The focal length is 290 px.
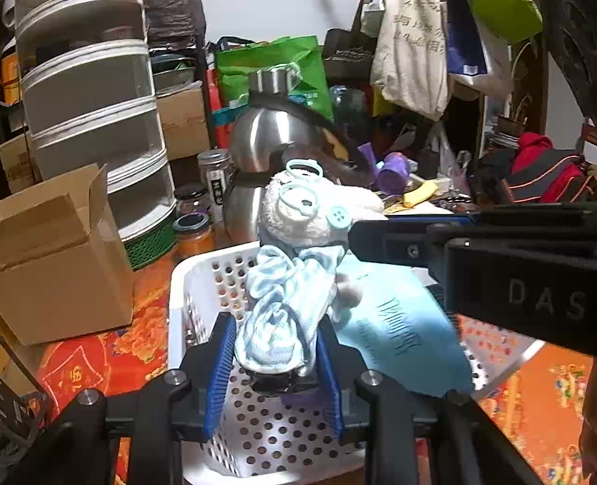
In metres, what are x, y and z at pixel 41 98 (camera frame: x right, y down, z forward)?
(-0.369, -0.217, 0.264)

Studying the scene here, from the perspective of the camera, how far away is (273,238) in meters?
0.133

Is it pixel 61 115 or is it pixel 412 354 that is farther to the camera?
pixel 61 115

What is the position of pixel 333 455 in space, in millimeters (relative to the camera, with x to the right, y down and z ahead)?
(34, 181, 203)

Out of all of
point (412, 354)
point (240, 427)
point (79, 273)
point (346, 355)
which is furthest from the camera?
point (79, 273)

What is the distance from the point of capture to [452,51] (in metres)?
0.580

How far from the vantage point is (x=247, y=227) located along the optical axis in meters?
0.370

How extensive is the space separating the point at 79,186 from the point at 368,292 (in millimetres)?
386

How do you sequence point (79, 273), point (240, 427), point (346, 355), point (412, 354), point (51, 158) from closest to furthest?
point (346, 355) < point (412, 354) < point (240, 427) < point (79, 273) < point (51, 158)

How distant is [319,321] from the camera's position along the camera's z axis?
0.104 meters

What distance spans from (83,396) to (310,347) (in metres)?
0.075

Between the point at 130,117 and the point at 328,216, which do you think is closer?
the point at 328,216

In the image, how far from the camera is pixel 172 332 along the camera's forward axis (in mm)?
183

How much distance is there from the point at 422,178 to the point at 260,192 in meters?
0.477

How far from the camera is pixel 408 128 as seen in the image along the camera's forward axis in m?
0.914

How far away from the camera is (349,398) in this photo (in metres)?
0.069

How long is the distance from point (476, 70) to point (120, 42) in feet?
2.577

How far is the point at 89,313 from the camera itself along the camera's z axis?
0.306m

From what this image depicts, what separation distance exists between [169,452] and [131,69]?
0.485 metres

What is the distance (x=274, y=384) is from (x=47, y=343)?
42.5 cm

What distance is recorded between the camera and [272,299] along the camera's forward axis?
10.9cm

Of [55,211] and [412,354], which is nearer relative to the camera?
[412,354]

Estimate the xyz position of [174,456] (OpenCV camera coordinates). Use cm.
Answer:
(-2.6, 4.7, 4.7)
